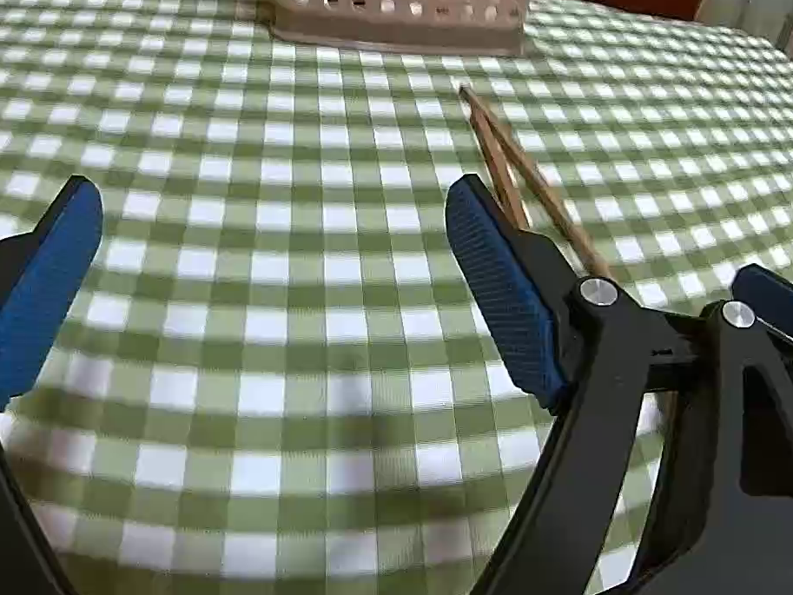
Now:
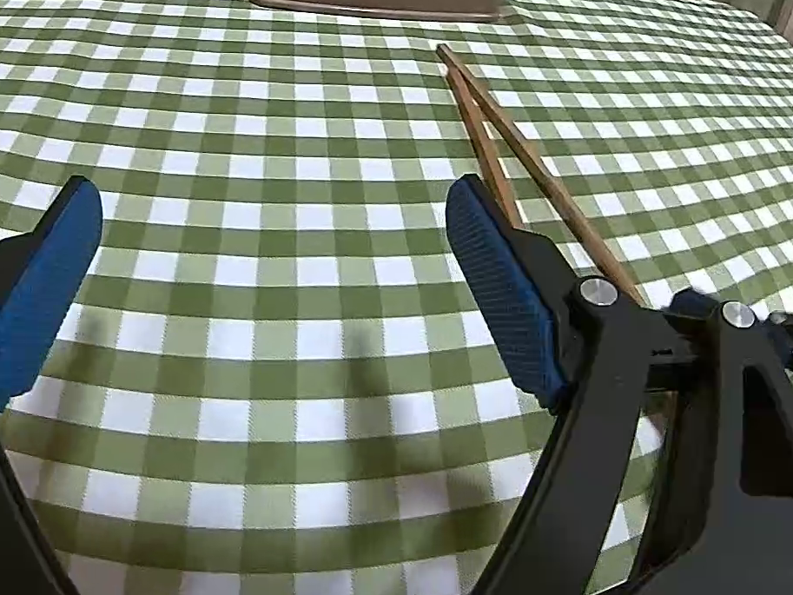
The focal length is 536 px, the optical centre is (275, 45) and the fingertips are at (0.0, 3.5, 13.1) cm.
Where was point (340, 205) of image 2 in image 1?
[366, 255]
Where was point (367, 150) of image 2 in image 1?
[393, 198]
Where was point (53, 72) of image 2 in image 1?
[74, 112]
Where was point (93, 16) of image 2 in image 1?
[113, 50]
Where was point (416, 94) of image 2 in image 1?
[440, 137]
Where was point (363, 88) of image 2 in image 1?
[388, 131]
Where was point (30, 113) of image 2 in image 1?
[53, 155]
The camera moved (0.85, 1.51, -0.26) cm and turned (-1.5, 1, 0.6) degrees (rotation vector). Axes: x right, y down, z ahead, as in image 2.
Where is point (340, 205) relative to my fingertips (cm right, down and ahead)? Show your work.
Same point in image 1: (366, 255)
Lens distortion: too large to triangulate
Estimated depth ≈ 21.2 cm
Right of the camera ≈ 2.7 cm
Down from the camera ≈ 6.6 cm
Offset = (right, down, depth) − fingertips = (2.7, 6.6, 21.2) − (0.0, 3.5, 13.1) = (2.7, 3.1, 8.1) cm
Between the fingers? no
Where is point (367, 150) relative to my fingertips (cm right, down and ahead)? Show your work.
Same point in image 1: (393, 198)
Lens distortion: too large to triangulate
Estimated depth ≈ 24.2 cm
Right of the camera ≈ 4.3 cm
Down from the camera ≈ 4.9 cm
Offset = (right, down, depth) − fingertips = (4.3, 4.9, 24.2) − (0.0, 3.5, 13.1) = (4.3, 1.4, 11.1) cm
Between the fingers? no
